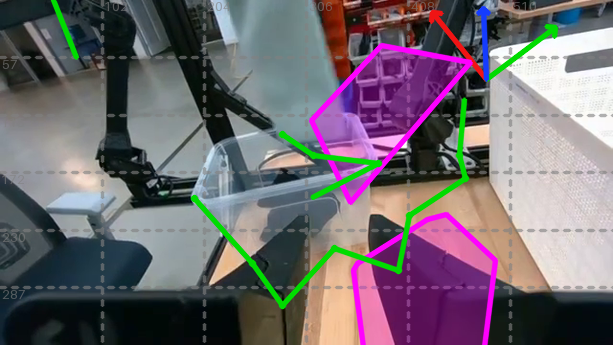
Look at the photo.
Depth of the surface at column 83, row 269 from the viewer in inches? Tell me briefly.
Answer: 41.1 in from the camera.
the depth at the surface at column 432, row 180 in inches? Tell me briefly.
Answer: 22.3 in.
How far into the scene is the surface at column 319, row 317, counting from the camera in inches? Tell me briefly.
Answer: The depth is 15.6 in.
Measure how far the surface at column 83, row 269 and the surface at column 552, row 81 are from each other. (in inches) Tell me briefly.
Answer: About 53.2 in apart.
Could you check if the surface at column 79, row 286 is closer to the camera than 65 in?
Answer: Yes
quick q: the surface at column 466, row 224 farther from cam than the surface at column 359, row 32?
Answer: No
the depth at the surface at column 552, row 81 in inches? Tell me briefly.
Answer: Its depth is about 17.4 in.
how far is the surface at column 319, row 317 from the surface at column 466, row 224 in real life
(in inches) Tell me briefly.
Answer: It's about 10.2 in.
